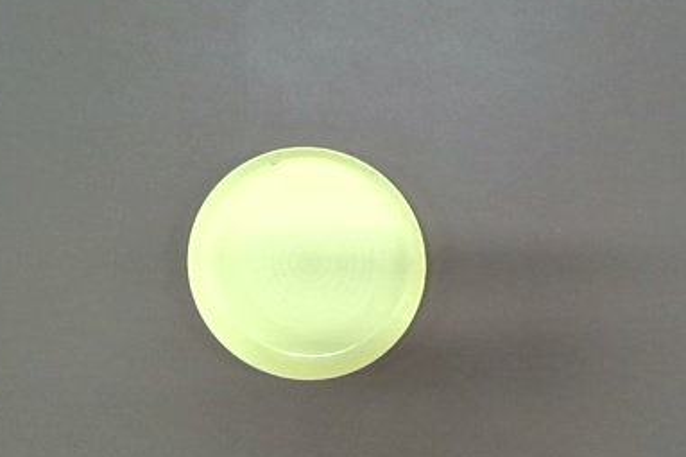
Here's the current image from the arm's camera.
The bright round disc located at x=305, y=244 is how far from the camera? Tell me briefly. I'd say 553 millimetres.
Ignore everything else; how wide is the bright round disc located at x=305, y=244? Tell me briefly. About 186 millimetres across.
